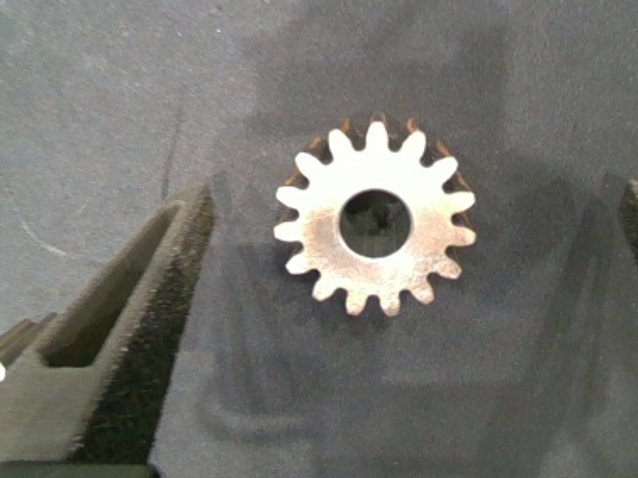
In this photo, of point (102, 88) and point (399, 260), the one closer to the camera is point (399, 260).
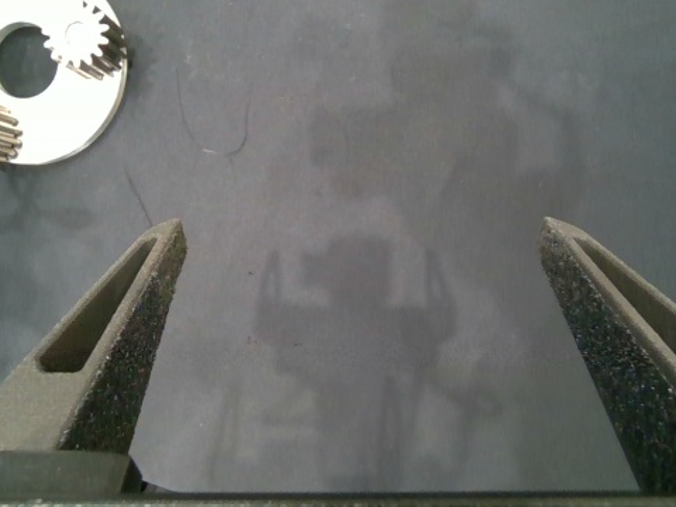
In this photo, of point (656, 449) and point (369, 92), the one closer to the camera is point (656, 449).
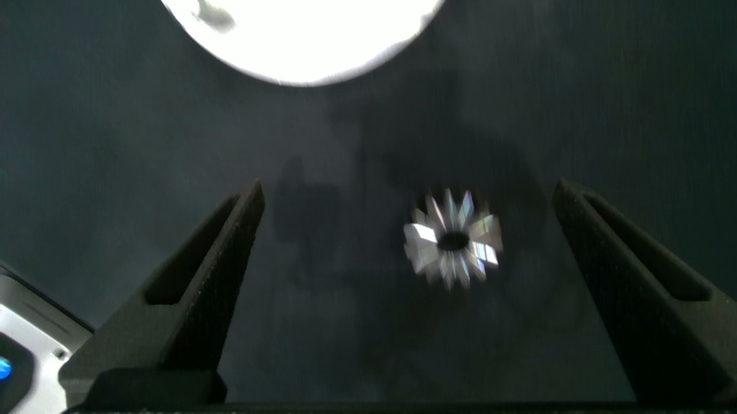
In this photo, of point (295, 347) and point (161, 294), the one closer to the camera is point (161, 294).
